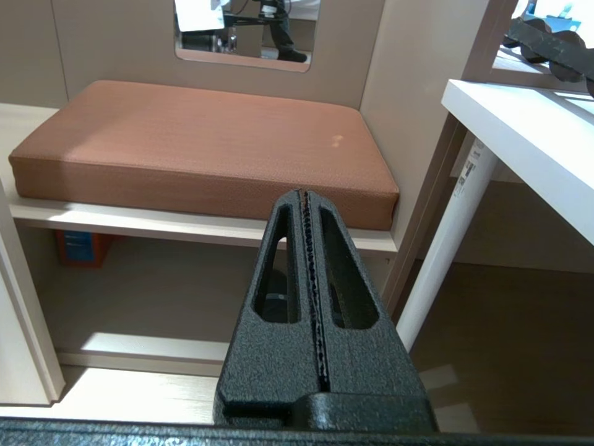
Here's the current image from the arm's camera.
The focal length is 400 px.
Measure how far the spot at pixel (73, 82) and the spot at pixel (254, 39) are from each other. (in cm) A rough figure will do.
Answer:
48 cm
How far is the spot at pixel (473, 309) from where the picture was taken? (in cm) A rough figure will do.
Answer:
121 cm
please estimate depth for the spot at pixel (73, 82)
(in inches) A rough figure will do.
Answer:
38 in
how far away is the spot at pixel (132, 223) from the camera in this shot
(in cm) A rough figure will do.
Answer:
67 cm
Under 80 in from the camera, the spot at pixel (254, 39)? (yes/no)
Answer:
Yes
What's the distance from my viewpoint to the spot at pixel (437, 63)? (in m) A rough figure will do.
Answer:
0.62 m
